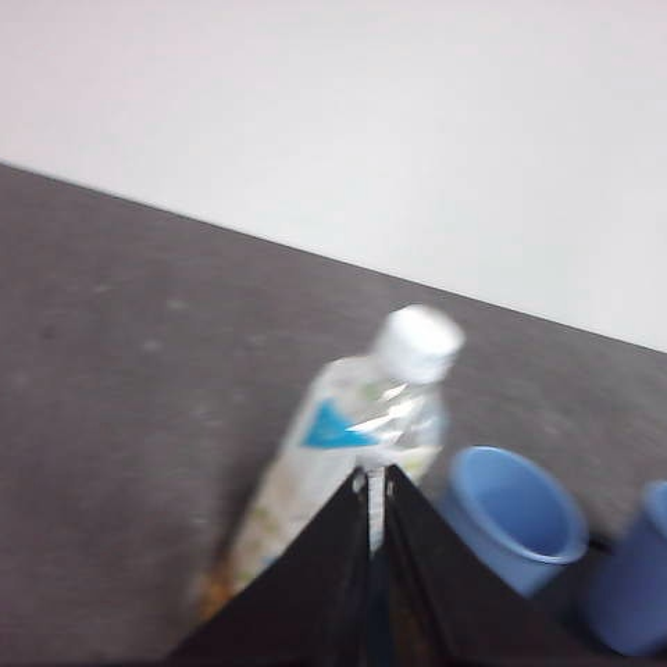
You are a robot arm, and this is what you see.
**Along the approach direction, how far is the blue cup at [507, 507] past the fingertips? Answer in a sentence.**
The gripper's remaining advance to be level with the blue cup at [507, 507] is 23.9 centimetres.

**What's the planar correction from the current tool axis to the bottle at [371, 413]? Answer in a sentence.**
It's 0.3 centimetres left and 5.1 centimetres down in the gripper's frame.

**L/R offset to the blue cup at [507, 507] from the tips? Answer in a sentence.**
The left/right gap between the gripper fingers and the blue cup at [507, 507] measures 8.3 centimetres right.

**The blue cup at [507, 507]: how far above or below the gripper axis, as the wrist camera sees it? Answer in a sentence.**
Relative to where the jaws point in the wrist view, the blue cup at [507, 507] is 17.8 centimetres down.

